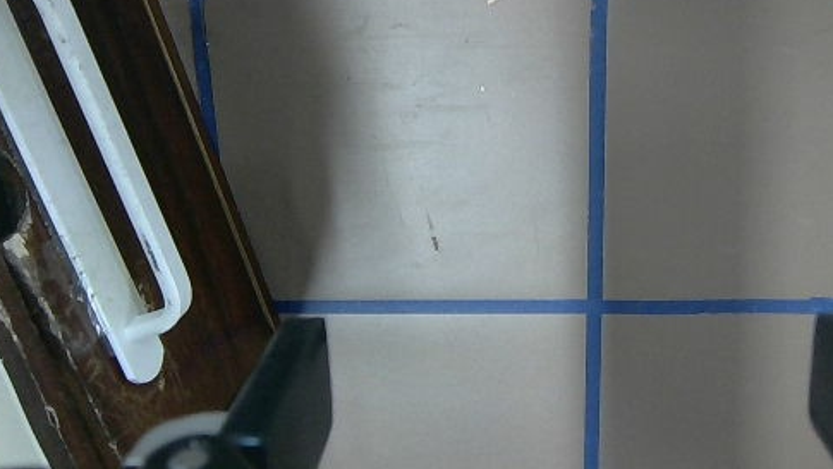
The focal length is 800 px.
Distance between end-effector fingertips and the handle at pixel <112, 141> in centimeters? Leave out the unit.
24.2
